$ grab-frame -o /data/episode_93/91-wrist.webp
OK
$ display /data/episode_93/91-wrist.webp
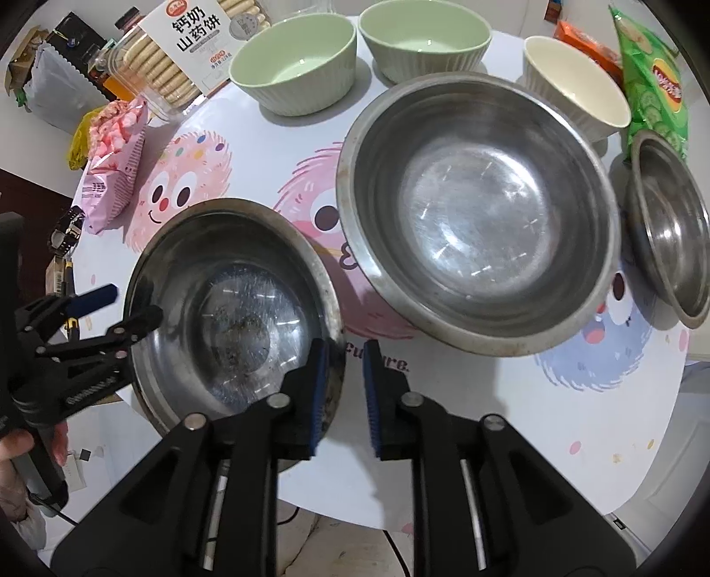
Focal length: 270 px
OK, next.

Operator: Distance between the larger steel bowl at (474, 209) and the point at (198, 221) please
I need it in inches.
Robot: around 7.6 inches
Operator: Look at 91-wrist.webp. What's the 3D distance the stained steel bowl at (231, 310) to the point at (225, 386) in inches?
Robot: around 2.3 inches
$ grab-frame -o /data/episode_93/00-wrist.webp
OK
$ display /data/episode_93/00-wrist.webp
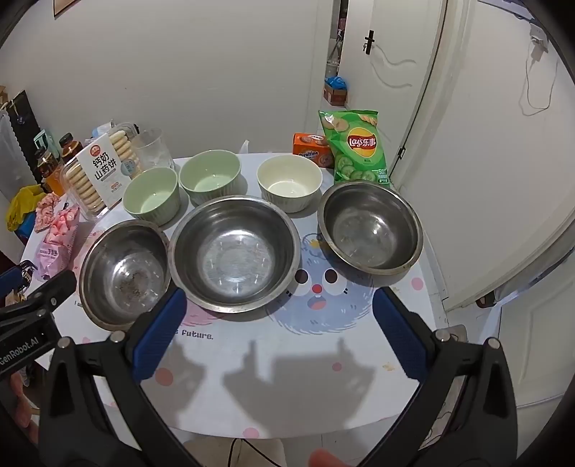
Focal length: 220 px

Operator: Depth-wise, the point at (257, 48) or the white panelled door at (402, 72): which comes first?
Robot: the point at (257, 48)
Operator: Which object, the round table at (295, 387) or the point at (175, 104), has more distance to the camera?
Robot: the point at (175, 104)
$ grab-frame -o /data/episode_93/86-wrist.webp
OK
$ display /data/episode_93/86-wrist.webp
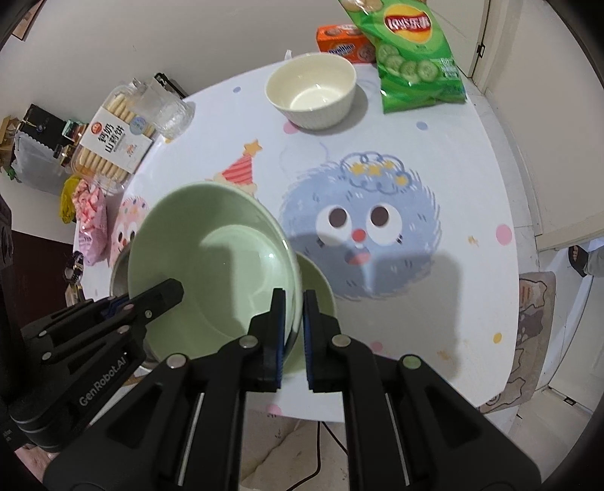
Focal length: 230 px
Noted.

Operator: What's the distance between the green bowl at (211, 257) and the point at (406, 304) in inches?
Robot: around 7.5 inches
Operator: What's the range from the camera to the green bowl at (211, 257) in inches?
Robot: around 6.5 inches
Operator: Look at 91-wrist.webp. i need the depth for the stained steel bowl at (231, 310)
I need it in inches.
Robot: around 7.5 inches
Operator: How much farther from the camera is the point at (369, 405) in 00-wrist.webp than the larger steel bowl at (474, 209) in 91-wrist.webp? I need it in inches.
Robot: 1.3 inches
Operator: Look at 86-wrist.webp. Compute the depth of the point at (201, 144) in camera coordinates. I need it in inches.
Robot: around 13.5 inches
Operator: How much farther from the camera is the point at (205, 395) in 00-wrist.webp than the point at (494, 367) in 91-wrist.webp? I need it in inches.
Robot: 2.3 inches
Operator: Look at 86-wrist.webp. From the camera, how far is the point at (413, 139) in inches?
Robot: around 9.3 inches
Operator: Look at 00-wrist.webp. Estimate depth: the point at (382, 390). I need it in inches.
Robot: around 8.6 inches
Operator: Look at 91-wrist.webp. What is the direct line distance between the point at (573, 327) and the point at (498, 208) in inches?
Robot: around 4.1 inches
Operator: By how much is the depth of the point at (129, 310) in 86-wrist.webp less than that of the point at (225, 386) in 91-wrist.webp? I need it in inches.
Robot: 3.1 inches
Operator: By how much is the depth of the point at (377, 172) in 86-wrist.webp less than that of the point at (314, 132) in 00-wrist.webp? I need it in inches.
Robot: 32.5 inches
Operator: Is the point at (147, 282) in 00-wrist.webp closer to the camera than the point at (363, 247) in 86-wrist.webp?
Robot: no
